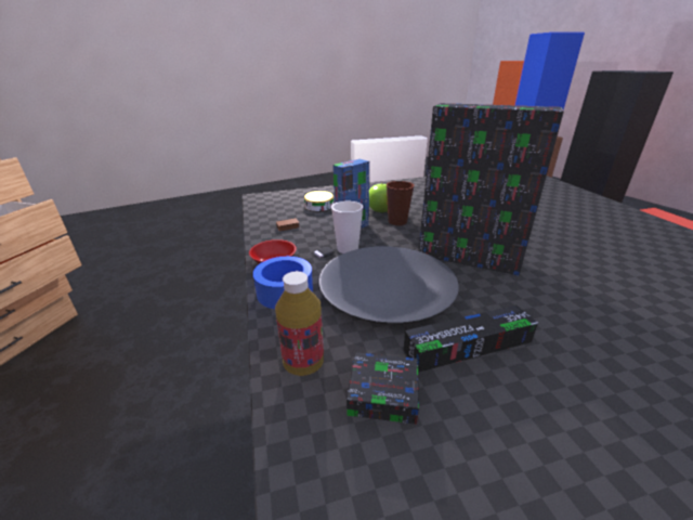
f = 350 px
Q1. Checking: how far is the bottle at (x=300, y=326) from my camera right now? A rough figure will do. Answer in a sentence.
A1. The scene depth at the bottle at (x=300, y=326) is 440 mm.

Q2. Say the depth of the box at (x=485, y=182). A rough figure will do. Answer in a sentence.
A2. From the viewpoint of this photo, the box at (x=485, y=182) is 642 mm away.

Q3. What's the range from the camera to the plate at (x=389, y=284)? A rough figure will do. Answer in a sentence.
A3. The plate at (x=389, y=284) lies at roughly 668 mm from the camera.

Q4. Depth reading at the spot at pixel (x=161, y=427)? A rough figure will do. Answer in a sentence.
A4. In camera coordinates, the spot at pixel (x=161, y=427) has a depth of 1202 mm.

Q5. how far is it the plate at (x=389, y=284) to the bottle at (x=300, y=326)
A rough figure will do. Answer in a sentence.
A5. A straight line from the plate at (x=389, y=284) to the bottle at (x=300, y=326) would be 270 mm long.

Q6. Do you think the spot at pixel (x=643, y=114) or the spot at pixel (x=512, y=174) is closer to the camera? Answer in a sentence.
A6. Out of the spot at pixel (x=643, y=114) and the spot at pixel (x=512, y=174), closest to the camera is the spot at pixel (x=512, y=174).

